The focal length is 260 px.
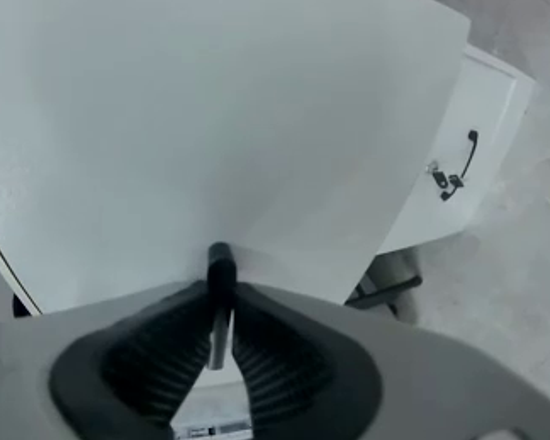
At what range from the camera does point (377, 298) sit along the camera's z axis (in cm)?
61.0

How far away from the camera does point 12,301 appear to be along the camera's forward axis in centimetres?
42.8

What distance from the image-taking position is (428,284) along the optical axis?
628 millimetres

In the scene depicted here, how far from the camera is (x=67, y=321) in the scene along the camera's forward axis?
0.058 m

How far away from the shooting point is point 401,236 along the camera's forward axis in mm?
437

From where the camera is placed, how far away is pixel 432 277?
619mm

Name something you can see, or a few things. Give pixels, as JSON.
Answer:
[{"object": "small handle", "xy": [469, 155]}, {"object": "thin dark drawer handle", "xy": [218, 282]}]

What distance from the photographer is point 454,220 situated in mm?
488

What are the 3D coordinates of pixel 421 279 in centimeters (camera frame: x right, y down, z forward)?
(37.3, 16.0, 64.6)

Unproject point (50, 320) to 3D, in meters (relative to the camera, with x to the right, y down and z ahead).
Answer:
(-0.060, 0.032, 0.055)

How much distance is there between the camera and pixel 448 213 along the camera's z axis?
0.459m
